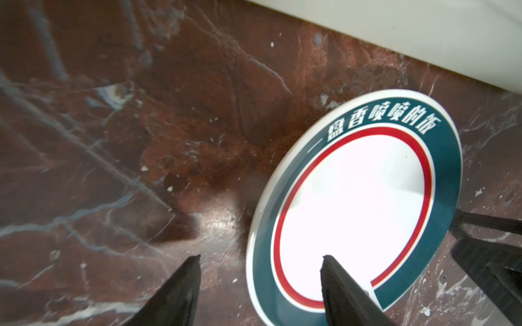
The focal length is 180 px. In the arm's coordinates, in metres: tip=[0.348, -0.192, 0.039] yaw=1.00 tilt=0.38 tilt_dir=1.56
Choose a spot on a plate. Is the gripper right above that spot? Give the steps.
Plate: at (359, 197)
Spot straight below the gripper: (255, 253)
Gap right in the picture ~ 0.085 m
Gap up in the picture ~ 0.013 m
Picture right, in the arm's axes = (cos(yaw), sin(yaw)) = (cos(1.00), sin(1.00)) = (0.540, 0.841)
Picture up, in the arm's axes = (-sin(yaw), cos(yaw)) = (-0.841, 0.540)
Move = gap right * picture right + gap up * picture up = 0.085 * (0.540, 0.841) + 0.013 * (-0.841, 0.540) = (0.035, 0.079) m
Target = tip + move = (0.348, -0.192) + (0.035, 0.079) = (0.383, -0.113) m
Distance to move = sqrt(0.035**2 + 0.079**2) = 0.086 m
Lined up (within 0.02 m)? 0.086 >= 0.02, so no
